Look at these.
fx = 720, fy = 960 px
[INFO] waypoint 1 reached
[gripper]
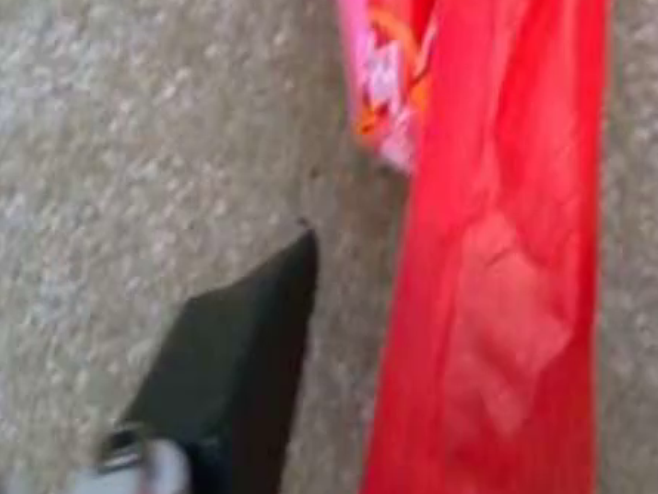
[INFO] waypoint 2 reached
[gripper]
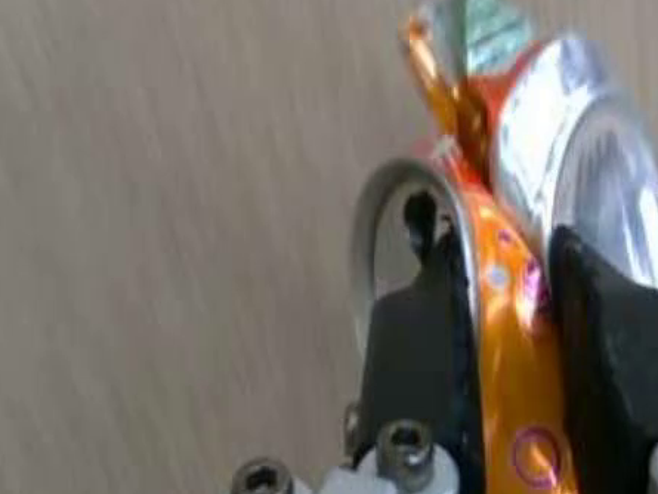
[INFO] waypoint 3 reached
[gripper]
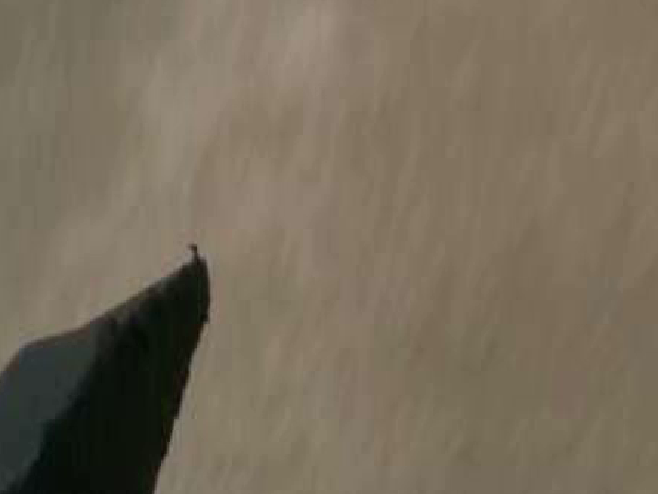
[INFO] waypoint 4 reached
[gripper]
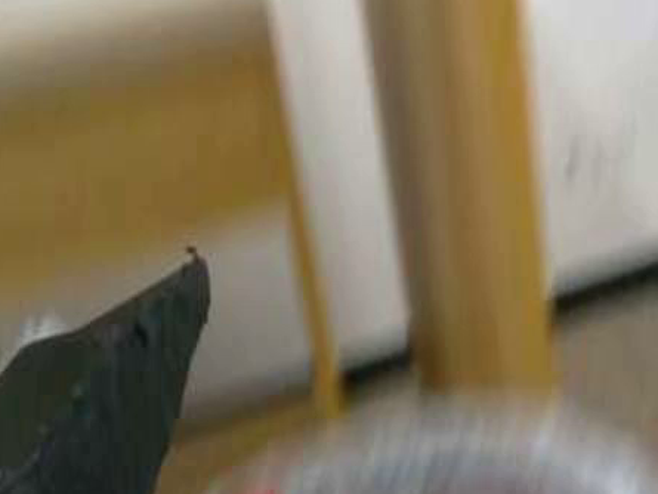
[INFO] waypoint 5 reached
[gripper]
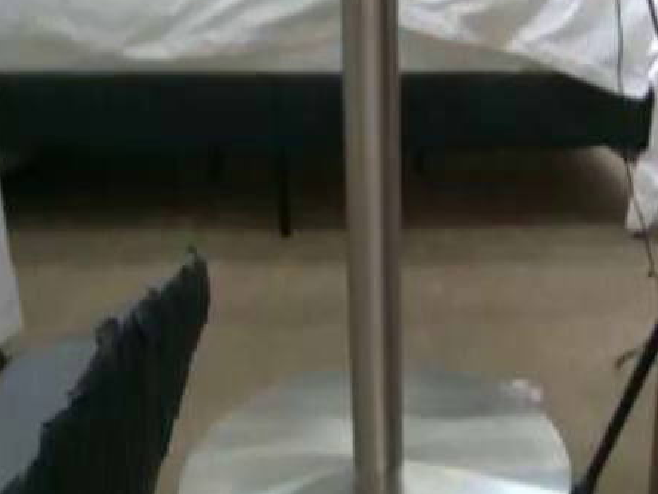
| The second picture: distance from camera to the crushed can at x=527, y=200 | 0.13 m |
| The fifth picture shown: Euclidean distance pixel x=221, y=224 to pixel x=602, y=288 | 1.06 m |
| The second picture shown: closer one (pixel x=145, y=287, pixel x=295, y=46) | Pixel x=145, y=287 |
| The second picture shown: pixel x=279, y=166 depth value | 0.27 m |
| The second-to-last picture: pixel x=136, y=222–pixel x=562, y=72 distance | 0.70 m |
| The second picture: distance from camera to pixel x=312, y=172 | 0.27 m |
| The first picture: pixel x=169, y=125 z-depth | 0.21 m |
